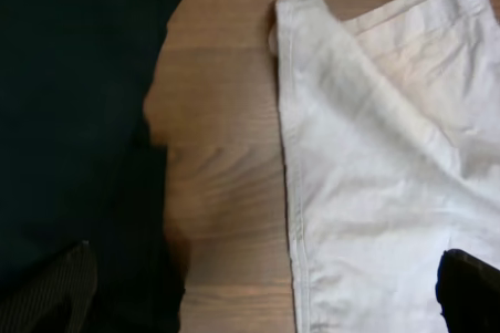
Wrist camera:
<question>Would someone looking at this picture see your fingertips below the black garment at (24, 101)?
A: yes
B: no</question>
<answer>A</answer>
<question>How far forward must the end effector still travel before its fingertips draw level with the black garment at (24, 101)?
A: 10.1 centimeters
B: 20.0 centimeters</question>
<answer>B</answer>
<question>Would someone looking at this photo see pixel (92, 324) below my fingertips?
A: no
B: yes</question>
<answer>B</answer>
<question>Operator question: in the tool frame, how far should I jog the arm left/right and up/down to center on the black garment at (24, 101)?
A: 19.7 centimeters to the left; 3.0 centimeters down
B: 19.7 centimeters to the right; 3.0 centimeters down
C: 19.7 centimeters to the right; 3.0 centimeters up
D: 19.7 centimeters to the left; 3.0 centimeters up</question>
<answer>A</answer>
